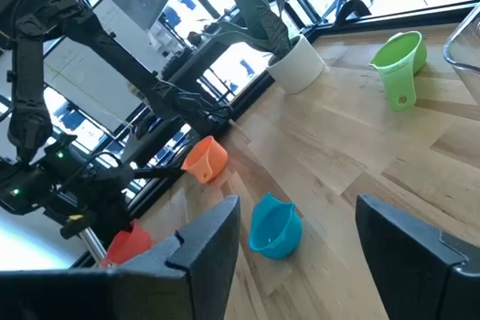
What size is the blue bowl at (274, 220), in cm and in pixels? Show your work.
True span ≈ 6.3 cm
Opposite edges: (272, 257), (280, 201)
Apparent span = √((280 - 272)² + (257 - 201)²) = 57 px
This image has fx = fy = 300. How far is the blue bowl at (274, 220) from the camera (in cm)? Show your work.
Depth = focal length × true span / apparent span = 300 × 6.3 / 57 = 33.2 cm
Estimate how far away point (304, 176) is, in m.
0.392
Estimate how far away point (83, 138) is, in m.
3.417
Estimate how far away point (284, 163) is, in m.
0.448
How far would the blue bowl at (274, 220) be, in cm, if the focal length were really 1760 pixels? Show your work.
Depth = focal length × true span / apparent span = 1760 × 6.3 / 57 = 194.5 cm
